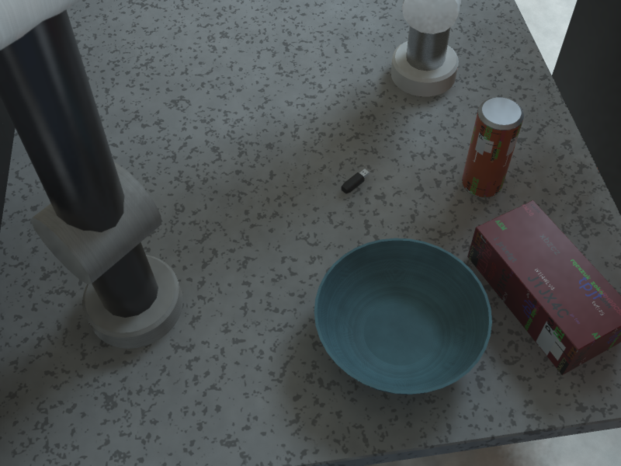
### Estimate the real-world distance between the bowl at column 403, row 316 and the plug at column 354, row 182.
202 mm

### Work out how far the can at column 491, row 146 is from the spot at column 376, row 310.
237 mm

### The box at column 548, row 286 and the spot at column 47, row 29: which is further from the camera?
the box at column 548, row 286

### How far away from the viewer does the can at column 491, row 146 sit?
838 mm

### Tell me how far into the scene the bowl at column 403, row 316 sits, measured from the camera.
818 mm

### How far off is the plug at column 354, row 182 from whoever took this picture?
925 mm

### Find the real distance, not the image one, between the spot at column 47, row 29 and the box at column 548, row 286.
562 mm

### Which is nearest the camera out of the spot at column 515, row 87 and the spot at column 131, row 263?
the spot at column 131, row 263

